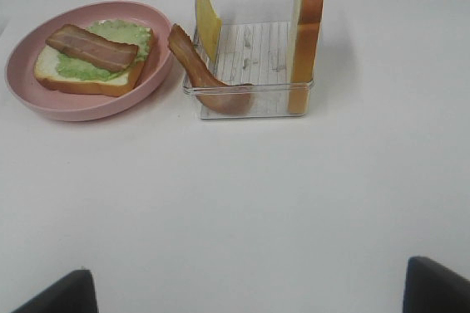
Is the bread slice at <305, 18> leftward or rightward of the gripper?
right

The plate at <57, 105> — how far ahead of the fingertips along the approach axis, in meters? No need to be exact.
around 0.39 m

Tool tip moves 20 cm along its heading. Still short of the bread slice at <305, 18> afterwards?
yes

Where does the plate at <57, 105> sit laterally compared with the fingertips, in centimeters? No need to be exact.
21 cm left

